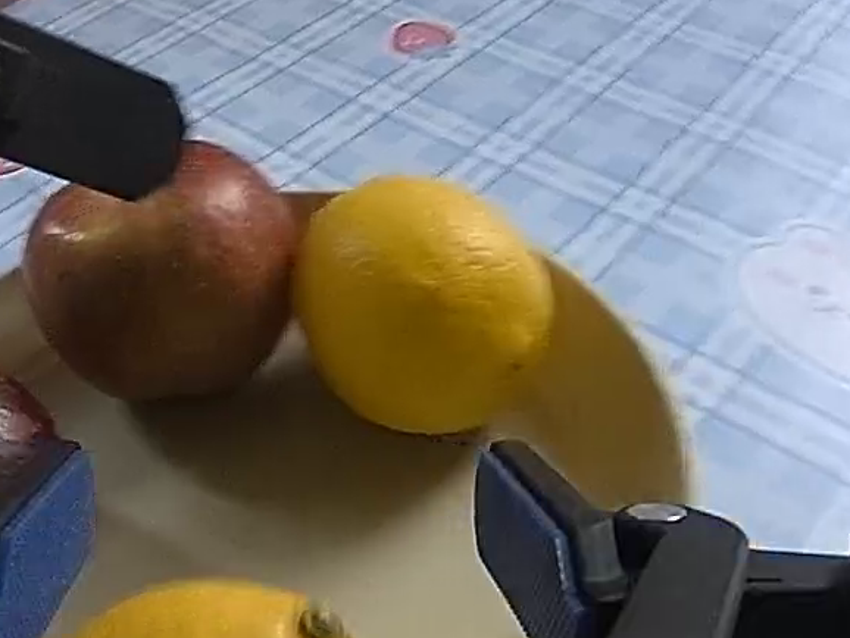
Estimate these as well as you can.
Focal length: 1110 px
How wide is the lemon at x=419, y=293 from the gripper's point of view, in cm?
Maybe 5.6 cm.
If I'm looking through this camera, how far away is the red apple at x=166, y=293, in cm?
Estimated at 23.7 cm.
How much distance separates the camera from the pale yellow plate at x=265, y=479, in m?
0.245 m or so.
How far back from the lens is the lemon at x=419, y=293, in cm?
Looks like 22.4 cm.
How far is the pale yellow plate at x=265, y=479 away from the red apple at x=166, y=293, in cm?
They're about 4.9 cm apart.
